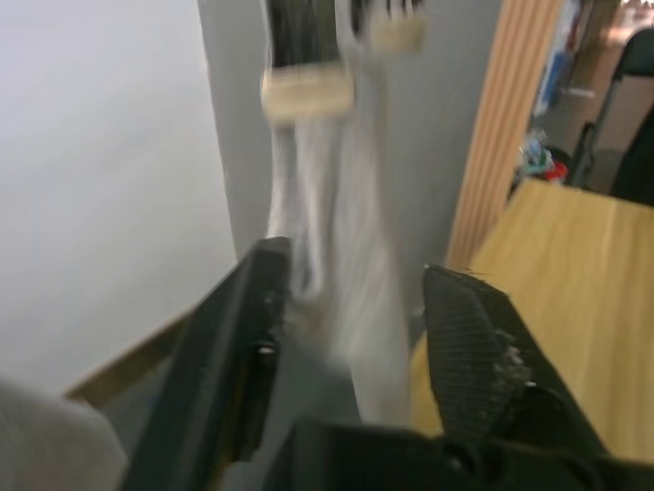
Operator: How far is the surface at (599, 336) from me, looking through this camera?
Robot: approximately 0.276 m
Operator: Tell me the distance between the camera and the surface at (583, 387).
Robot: approximately 0.247 m
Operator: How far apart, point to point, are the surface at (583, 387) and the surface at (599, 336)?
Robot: approximately 0.048 m
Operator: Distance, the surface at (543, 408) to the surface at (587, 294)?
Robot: approximately 0.295 m
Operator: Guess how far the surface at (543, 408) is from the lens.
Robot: approximately 0.063 m
